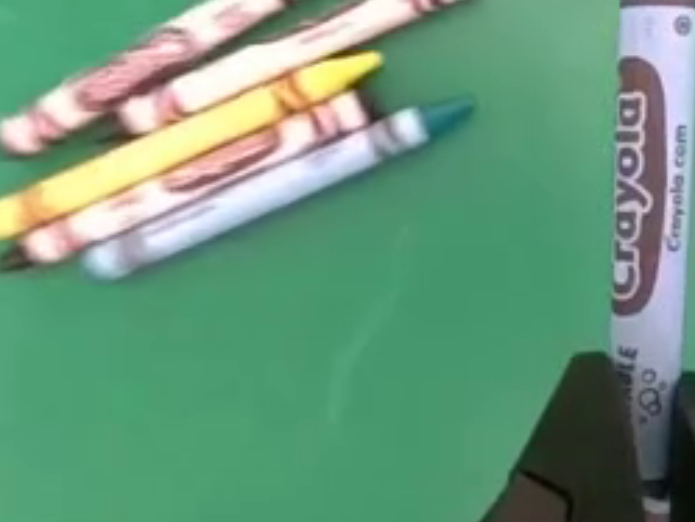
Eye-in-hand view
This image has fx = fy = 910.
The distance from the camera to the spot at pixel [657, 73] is 0.093 m.
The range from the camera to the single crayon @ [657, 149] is 0.093 m.
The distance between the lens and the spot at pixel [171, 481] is 0.210 m.
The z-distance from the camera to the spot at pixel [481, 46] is 0.201 m.
